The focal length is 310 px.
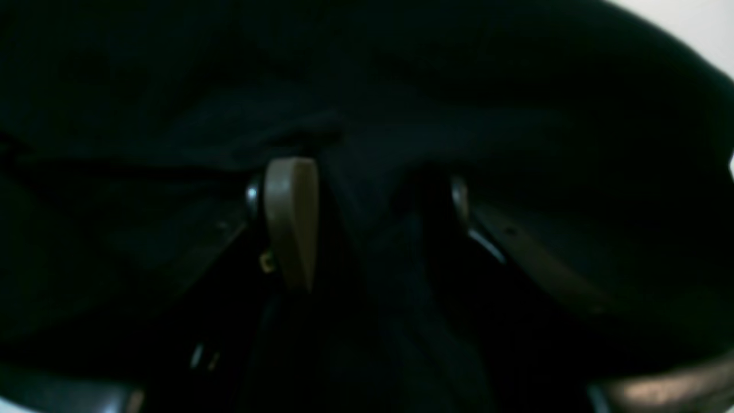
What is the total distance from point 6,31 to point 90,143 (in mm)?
53

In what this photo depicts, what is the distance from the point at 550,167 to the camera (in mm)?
107

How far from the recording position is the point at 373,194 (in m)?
0.11

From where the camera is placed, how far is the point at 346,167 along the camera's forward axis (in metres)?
0.11

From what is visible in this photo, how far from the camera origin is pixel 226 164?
10.7 cm

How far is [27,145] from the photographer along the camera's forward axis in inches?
4.27

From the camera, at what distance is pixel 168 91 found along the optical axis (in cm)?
11.1

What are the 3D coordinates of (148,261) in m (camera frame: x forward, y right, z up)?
(0.105, -0.073, -0.018)

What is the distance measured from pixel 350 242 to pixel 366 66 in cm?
6.1

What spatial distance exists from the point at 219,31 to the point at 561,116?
12.2cm

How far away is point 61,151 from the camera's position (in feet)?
0.36

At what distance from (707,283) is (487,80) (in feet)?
0.34

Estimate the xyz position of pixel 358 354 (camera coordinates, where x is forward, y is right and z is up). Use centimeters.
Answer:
(10.4, -0.3, -4.9)

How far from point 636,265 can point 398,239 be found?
0.09 m

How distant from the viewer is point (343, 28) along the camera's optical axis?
0.356 ft

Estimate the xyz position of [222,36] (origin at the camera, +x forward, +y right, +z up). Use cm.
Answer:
(10.9, -5.1, 6.0)

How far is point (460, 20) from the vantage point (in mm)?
104

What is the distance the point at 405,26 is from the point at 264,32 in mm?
49
